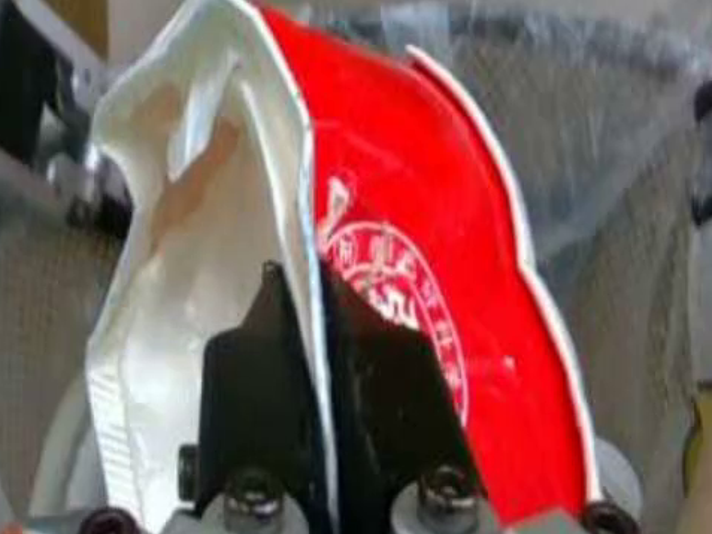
the point at [376, 412] depth estimate: 104 mm
distance from camera to the point at [376, 418]: 102 mm
range the point at [381, 466] to the point at [376, 418]: 8 mm
line length the point at [261, 487] to the point at [367, 354]: 31 mm
nearer of the point at [361, 363] and the point at [261, 487]: The point at [261, 487]
the point at [381, 466] z distance from camera: 95 mm
